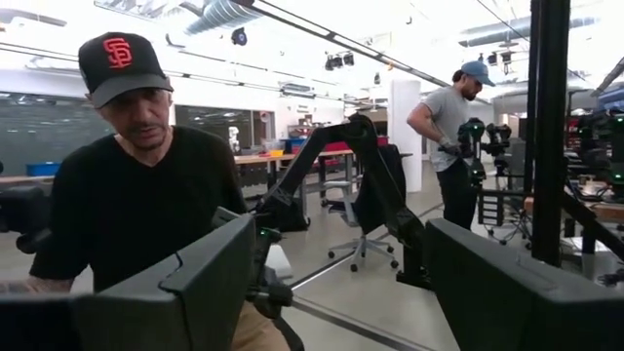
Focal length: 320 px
From where the picture was taken, point column 373, row 75 is about 5.60 meters away.
Along the camera's viewing axis, point column 176, row 196 is 0.74 meters out.
Looking through the camera, point column 319, row 91 is about 5.58 meters away.
The camera is separated from point column 46, row 86 by 4.44 meters.
